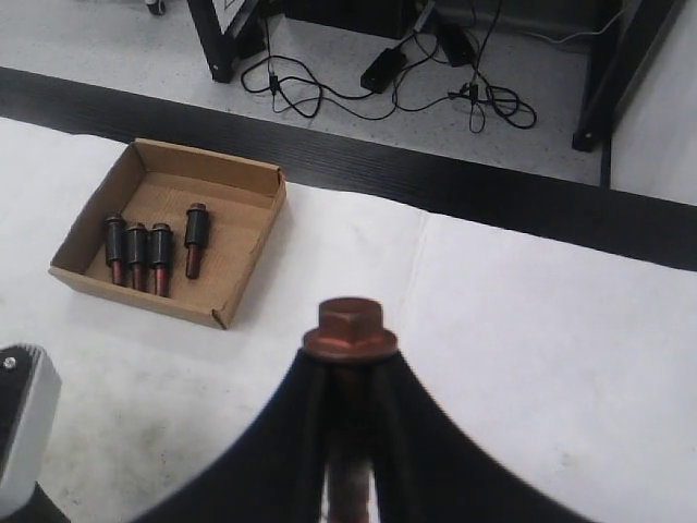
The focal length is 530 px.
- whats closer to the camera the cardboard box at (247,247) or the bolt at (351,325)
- Should be the bolt.
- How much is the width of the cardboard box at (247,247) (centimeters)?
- About 16.7 centimeters, judging by the image.
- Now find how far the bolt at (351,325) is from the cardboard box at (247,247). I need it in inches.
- 16.0 inches
